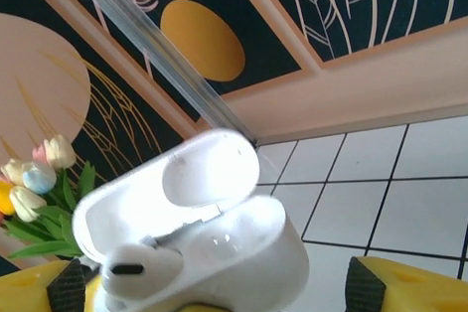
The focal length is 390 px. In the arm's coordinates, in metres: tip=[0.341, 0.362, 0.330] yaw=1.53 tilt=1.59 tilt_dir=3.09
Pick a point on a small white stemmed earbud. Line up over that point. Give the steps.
Small white stemmed earbud: pixel (138, 269)
Going straight down, the gripper lands at: (225, 289)
Gap right in the picture ~ -0.016 m
Gap up in the picture ~ 0.006 m
Picture right, in the arm's axes = (cos(yaw), sin(yaw)) = (cos(1.53), sin(1.53)) = (0.041, 0.999)
Picture up, in the arm's axes = (-sin(yaw), cos(yaw)) = (-0.999, 0.041)
Move = gap right * picture right + gap up * picture up = -0.016 * (0.041, 0.999) + 0.006 * (-0.999, 0.041) = (-0.007, -0.016) m
New position = tip + move = (0.341, 0.362) + (-0.007, -0.016) = (0.334, 0.346) m
Length of the move = sqrt((-0.007)**2 + (-0.016)**2) = 0.017 m
Lined up already (within 0.02 m)? 0.017 < 0.02, so yes
